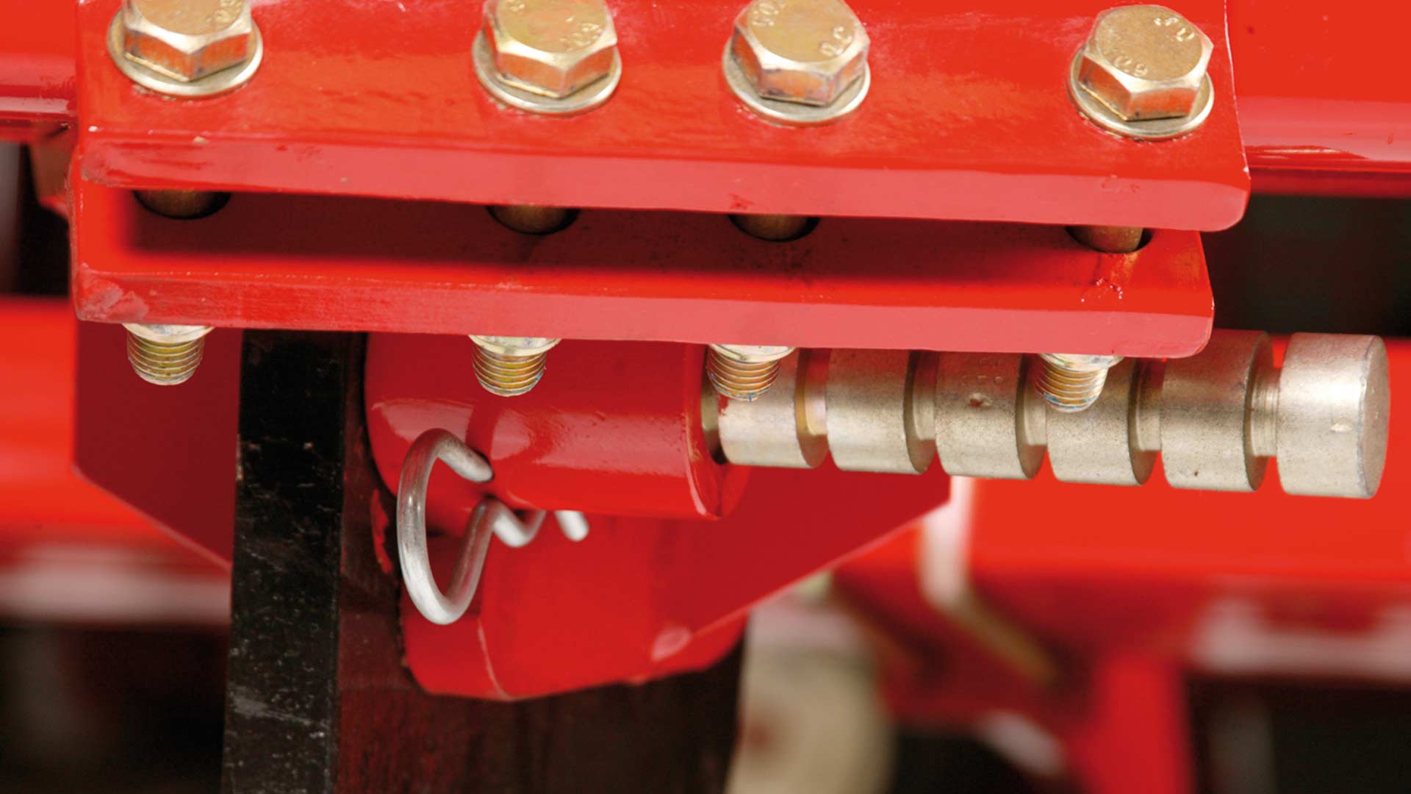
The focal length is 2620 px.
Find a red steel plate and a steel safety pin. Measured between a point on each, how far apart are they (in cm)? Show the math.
Red steel plate: pixel (633, 281), depth ≈ 43.9 cm
Steel safety pin: pixel (475, 527), depth ≈ 51.3 cm
Gap across the image ≈ 5.6 cm
Depth gap = 51.3 − 43.9 = 7.4 cm
Total distance = √(gap across the image² + depth gap²) = √(5.6² + 7.4²) = 9.3 cm
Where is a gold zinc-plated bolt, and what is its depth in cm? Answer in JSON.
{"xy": [744, 369], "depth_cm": 46.8}
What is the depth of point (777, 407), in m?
0.50
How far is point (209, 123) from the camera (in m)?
0.42
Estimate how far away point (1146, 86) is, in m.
0.42
